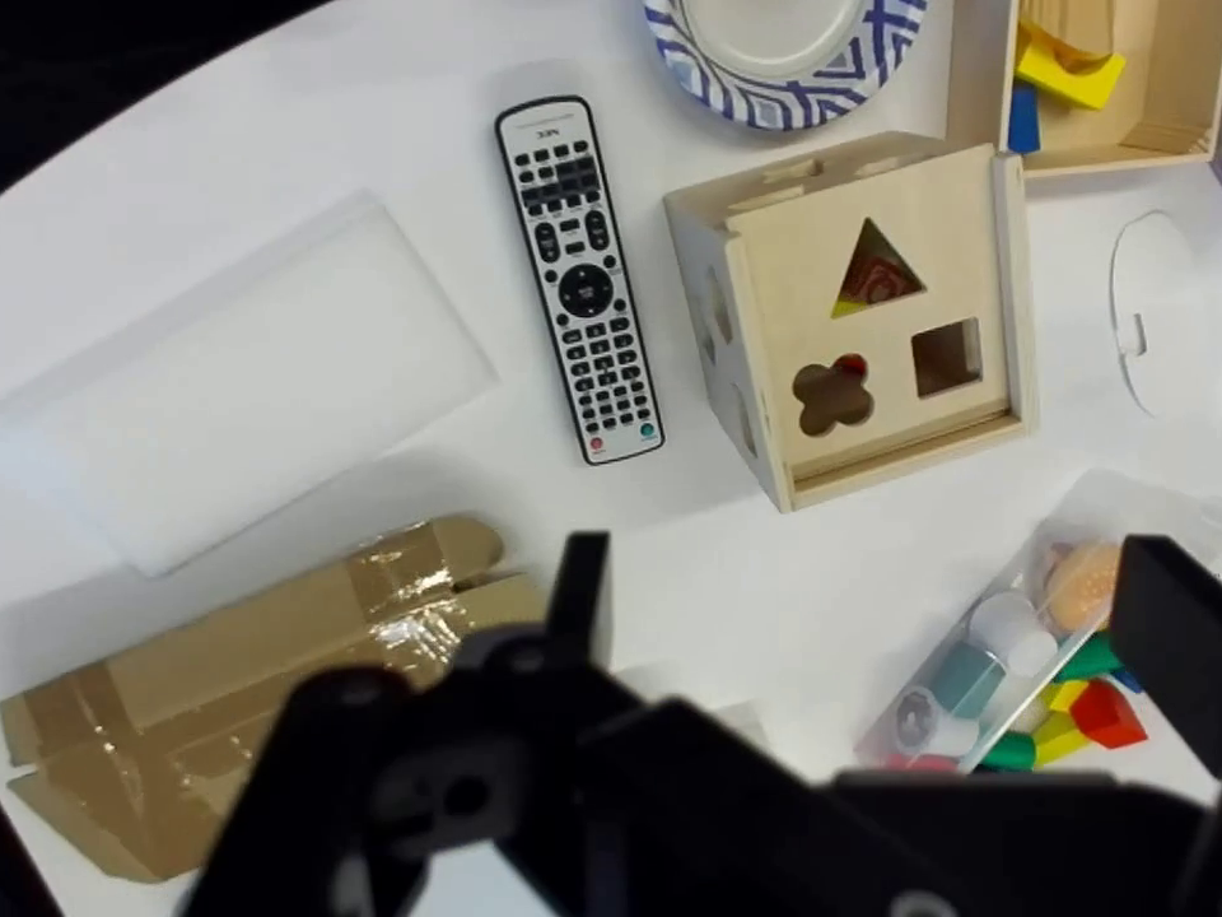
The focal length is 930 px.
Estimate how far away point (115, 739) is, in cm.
52.1
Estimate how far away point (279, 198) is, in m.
0.484
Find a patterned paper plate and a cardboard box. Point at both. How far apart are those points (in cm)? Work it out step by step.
Patterned paper plate: at (782, 61), depth ≈ 50.8 cm
Cardboard box: at (136, 734), depth ≈ 52.1 cm
Offset across the image ≈ 51.4 cm
Depth offset = 52.1 − 50.8 = 1.3 cm
Distance = √(offset across the image² + depth offset²) = √(51.4² + 1.3²) = 51.4 cm
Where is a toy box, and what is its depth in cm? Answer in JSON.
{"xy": [849, 246], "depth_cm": 42.3}
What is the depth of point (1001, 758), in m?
0.715
